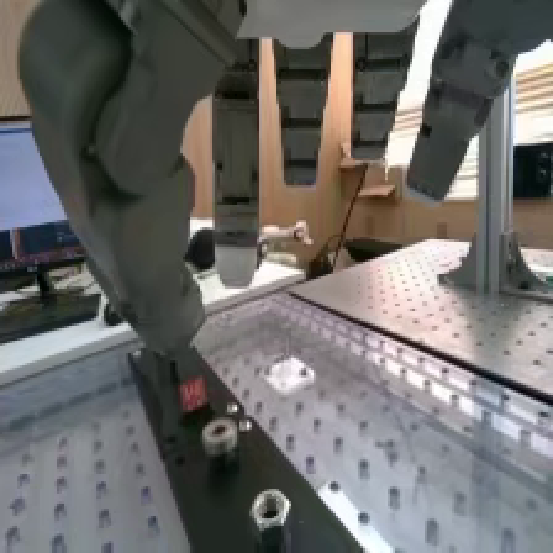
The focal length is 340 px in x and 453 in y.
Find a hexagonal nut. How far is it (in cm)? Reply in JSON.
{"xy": [270, 514], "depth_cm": 17.3}
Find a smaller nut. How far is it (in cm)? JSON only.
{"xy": [220, 438], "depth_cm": 22.0}
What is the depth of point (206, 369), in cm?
35.2
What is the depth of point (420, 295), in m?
0.480
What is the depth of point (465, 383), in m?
0.281
